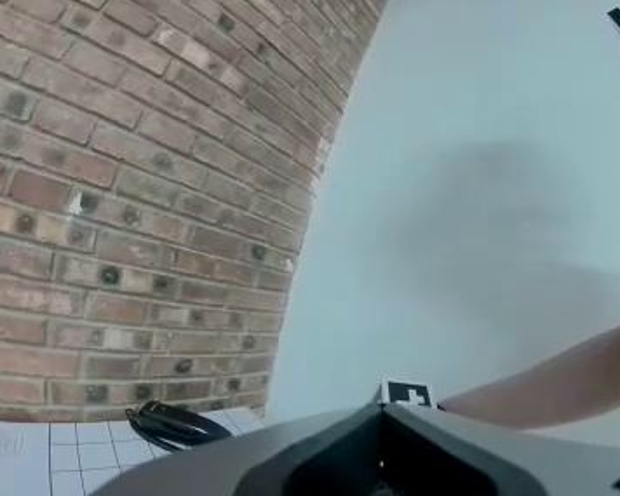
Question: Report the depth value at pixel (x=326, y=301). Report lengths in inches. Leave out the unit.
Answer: 25.6

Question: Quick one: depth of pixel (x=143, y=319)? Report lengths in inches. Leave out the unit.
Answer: 20.2

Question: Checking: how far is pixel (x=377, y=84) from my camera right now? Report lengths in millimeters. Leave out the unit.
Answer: 751

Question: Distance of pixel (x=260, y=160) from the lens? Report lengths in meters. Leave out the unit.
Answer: 0.656

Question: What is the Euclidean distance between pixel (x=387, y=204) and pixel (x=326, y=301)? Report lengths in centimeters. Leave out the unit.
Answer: 28.3

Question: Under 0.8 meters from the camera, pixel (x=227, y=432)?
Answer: Yes.

